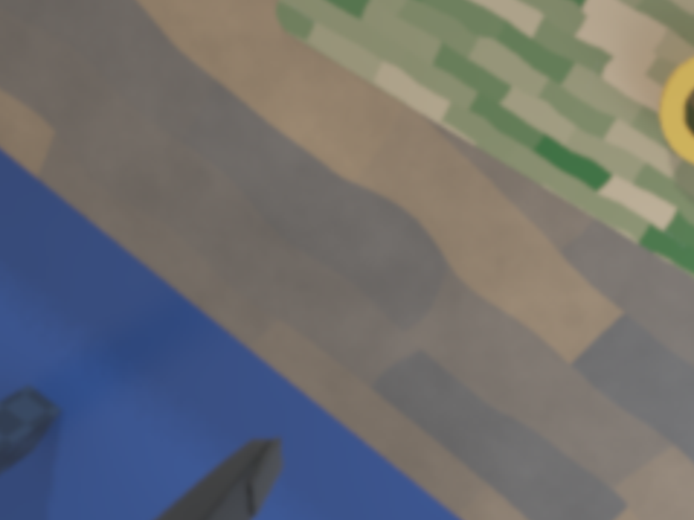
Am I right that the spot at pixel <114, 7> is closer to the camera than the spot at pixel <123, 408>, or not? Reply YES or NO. YES
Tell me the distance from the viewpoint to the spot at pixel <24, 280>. 1.578 meters
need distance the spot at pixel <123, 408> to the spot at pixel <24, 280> 0.302 meters
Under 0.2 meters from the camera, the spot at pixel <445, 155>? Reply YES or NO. NO
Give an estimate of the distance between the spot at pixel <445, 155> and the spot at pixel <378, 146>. 0.036 meters
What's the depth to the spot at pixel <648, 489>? 0.400 meters
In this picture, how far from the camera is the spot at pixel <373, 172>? 0.403 meters
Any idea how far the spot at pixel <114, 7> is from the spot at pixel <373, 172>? 0.159 meters
